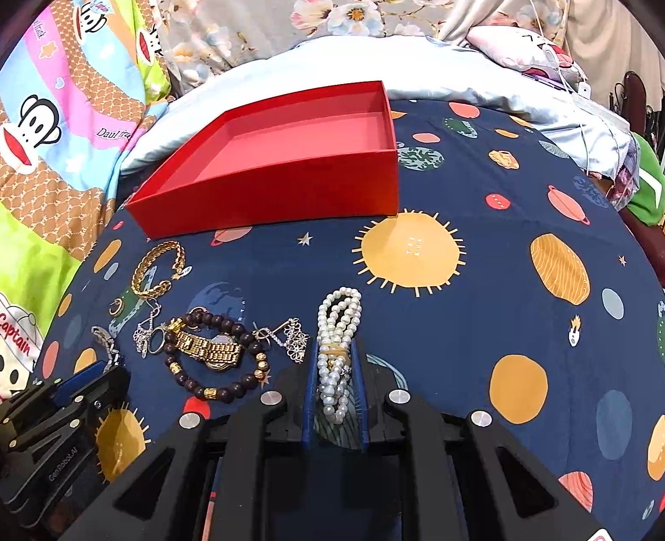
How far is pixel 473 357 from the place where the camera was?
0.11 meters

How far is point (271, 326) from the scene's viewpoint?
14.5 centimetres

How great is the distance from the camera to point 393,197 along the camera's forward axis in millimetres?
168

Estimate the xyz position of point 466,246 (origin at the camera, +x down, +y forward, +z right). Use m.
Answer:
(-0.016, 0.155, 0.085)

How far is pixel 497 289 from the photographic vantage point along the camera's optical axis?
5.19 inches

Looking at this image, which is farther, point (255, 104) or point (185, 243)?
point (255, 104)

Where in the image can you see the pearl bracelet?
(338, 323)

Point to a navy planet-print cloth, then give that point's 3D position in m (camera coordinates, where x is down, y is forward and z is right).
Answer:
(506, 272), at (0.000, 0.137, 0.105)

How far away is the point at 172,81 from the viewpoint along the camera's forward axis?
733mm

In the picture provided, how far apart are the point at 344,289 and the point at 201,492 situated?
115mm

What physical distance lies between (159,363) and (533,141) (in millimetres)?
449

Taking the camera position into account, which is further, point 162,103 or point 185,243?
point 162,103

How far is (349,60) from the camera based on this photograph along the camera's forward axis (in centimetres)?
57.9

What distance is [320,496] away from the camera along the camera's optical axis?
0.09 m

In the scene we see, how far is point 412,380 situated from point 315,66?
0.76 m

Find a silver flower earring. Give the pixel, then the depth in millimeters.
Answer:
(291,336), 139 millimeters

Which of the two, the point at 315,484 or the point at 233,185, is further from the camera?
the point at 233,185

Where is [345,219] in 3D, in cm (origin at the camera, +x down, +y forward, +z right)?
(-3.6, 18.6, 0.9)

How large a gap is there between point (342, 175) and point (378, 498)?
17.3 centimetres

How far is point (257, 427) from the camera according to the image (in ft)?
0.20
